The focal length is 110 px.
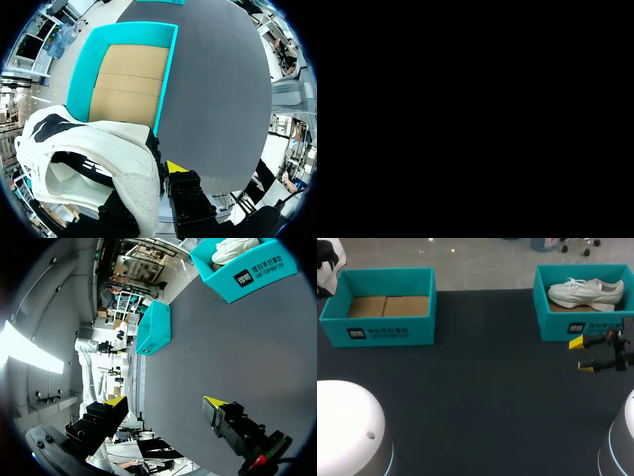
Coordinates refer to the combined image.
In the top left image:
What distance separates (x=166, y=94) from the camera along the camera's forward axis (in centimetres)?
36.0

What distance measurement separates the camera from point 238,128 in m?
0.362

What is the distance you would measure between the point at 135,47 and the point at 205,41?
0.312m

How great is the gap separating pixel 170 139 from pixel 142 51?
360 mm

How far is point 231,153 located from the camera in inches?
14.69

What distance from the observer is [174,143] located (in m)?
0.375

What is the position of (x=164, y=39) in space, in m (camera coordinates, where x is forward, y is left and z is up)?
(0.279, -0.024, 0.282)

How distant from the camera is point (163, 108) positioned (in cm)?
36.4

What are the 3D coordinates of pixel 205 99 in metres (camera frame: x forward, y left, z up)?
(0.357, -0.175, 0.082)

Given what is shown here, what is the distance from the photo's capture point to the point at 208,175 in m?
0.386

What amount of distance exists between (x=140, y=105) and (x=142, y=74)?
0.114 meters

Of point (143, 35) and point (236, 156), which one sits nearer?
point (143, 35)

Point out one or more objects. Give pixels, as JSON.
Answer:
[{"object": "held shoe", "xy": [99, 148]}]

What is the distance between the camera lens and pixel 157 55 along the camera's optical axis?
34.4 centimetres

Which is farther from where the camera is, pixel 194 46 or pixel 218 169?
pixel 218 169

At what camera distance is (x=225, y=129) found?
0.364m

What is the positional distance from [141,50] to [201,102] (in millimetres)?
309

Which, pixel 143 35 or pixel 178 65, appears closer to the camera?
pixel 143 35
